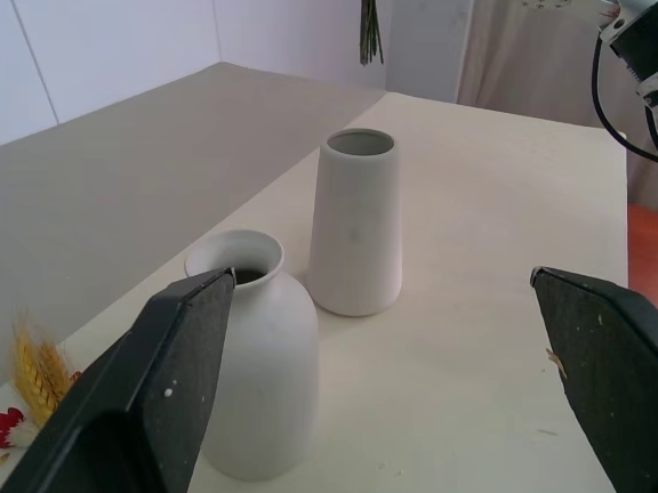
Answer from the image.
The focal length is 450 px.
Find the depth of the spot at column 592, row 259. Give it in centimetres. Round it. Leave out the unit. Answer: 42
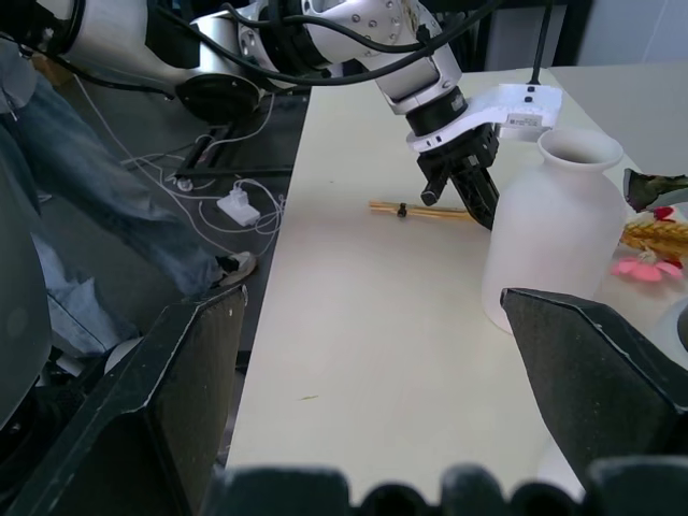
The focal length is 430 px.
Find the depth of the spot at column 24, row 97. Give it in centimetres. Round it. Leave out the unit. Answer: 80
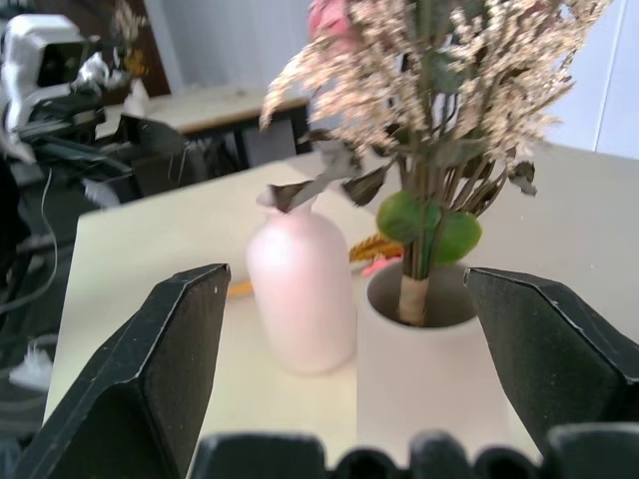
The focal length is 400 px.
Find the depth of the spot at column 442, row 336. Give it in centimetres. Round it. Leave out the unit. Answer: 14
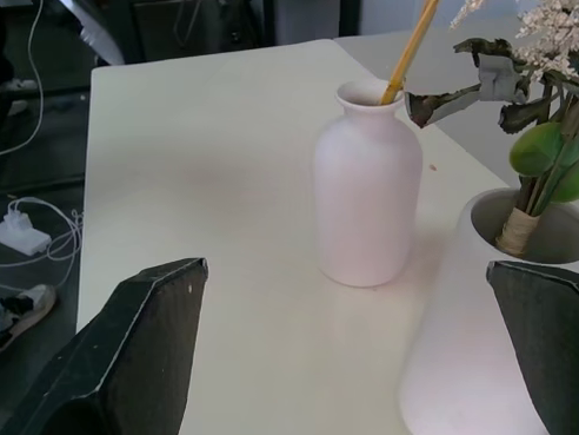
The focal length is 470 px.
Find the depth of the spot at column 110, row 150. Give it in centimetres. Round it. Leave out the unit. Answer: 53
